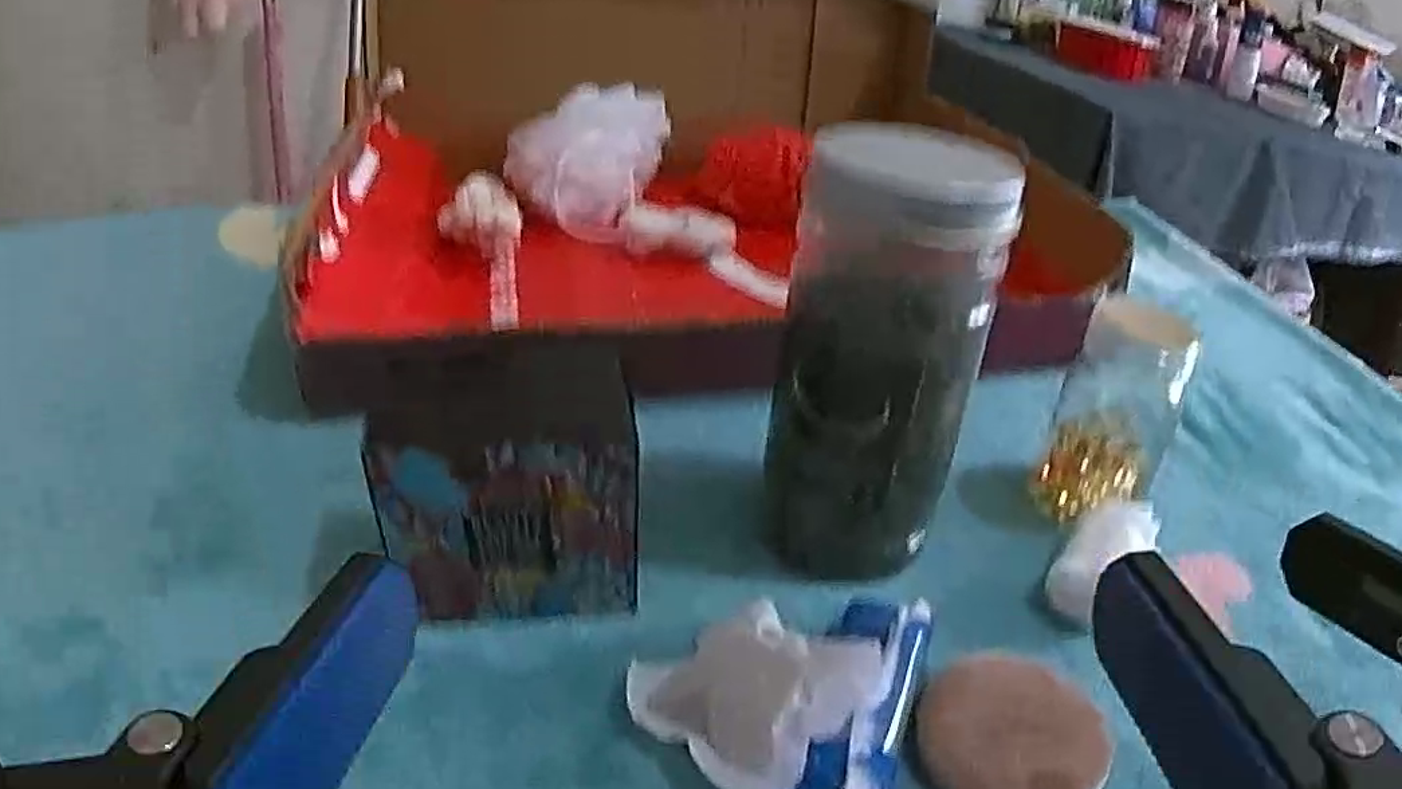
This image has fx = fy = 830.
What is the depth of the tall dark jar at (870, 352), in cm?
22.4
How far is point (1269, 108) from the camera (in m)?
1.191
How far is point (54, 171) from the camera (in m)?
1.118
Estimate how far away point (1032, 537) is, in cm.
26.7
